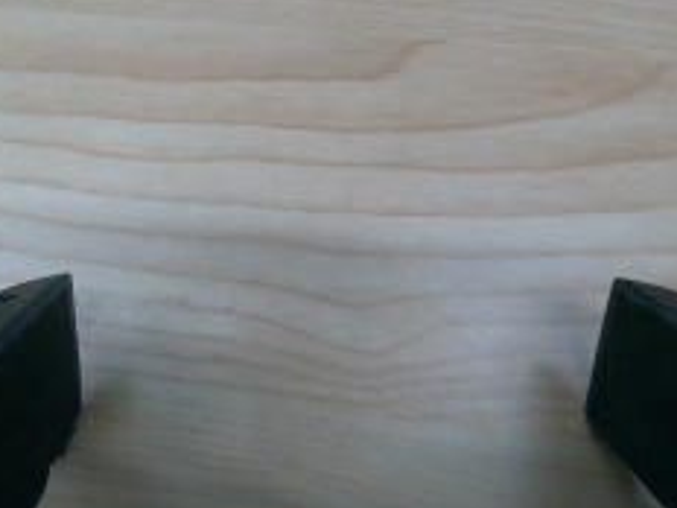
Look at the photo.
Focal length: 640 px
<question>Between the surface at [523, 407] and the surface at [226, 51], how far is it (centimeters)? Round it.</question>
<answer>9 centimeters</answer>
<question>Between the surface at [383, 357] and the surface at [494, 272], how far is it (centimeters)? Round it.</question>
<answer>3 centimeters</answer>
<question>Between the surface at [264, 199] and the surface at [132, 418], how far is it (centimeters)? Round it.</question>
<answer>5 centimeters</answer>
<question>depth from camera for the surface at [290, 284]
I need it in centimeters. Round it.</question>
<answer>11 centimeters</answer>
